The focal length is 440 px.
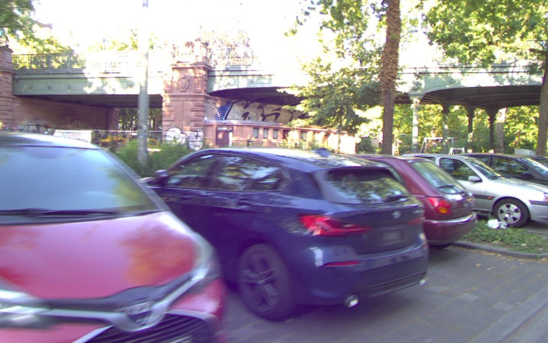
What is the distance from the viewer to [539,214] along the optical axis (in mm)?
9541

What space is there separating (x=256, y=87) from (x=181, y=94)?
6.25 m

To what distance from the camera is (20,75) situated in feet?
99.1

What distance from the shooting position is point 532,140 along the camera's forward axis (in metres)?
44.7

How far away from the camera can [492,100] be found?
121ft

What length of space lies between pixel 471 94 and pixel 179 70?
68.8 ft

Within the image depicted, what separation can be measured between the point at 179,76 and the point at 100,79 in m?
6.44

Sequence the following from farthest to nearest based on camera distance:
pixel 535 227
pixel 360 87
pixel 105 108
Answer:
pixel 105 108
pixel 360 87
pixel 535 227

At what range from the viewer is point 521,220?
9658mm

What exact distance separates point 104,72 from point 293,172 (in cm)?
2908

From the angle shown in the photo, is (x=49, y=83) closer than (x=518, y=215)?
No

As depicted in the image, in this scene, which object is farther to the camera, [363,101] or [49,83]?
[49,83]

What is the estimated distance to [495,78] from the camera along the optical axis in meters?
27.3

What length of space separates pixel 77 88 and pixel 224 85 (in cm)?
1086

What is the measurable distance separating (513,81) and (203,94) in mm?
17857

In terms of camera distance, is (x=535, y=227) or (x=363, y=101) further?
(x=363, y=101)

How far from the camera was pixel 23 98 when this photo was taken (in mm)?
31329

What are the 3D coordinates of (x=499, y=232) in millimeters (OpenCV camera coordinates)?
(3612, 931, 7900)

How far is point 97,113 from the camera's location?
38.5 m

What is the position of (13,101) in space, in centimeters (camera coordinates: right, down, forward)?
(-1931, -497, 3055)

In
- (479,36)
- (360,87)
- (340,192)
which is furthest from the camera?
(360,87)

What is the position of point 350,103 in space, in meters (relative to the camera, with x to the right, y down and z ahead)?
(3.23, -2.83, 19.67)

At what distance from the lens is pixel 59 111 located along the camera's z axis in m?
34.5
